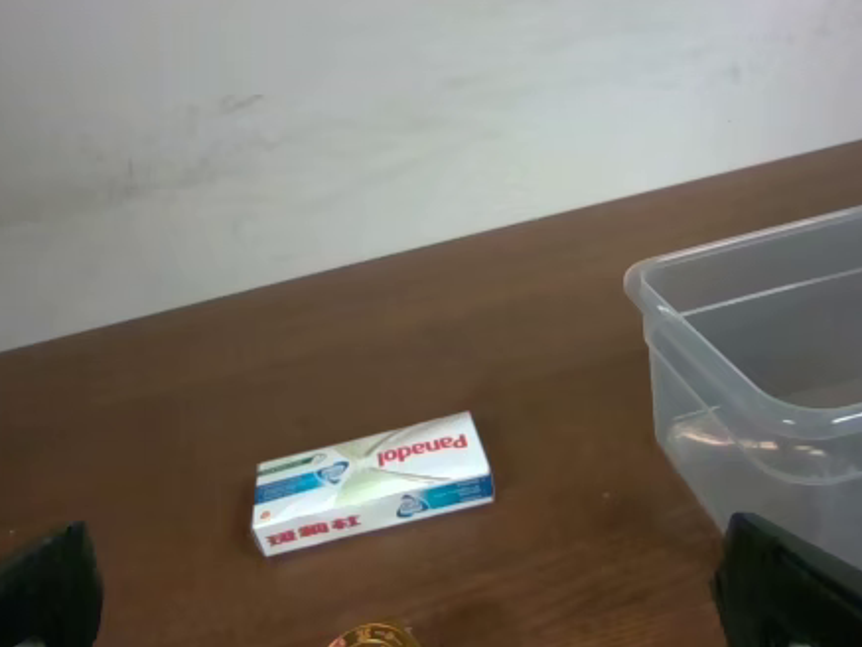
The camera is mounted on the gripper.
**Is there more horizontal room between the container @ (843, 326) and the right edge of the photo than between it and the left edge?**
no

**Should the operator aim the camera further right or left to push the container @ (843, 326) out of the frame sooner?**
left

